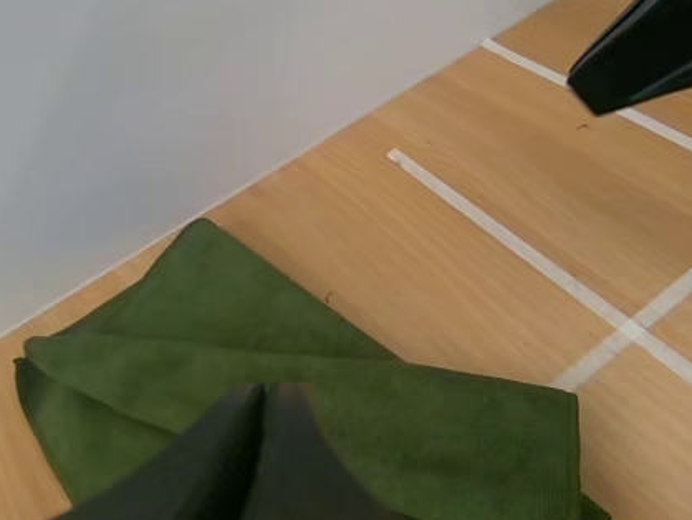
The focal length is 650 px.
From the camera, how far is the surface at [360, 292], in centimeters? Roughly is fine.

46

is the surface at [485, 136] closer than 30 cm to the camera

No.

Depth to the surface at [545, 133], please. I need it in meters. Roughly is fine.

0.53

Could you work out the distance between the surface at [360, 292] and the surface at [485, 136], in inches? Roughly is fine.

7

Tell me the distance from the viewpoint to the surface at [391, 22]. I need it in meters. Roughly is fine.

0.55

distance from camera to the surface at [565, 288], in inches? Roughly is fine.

17

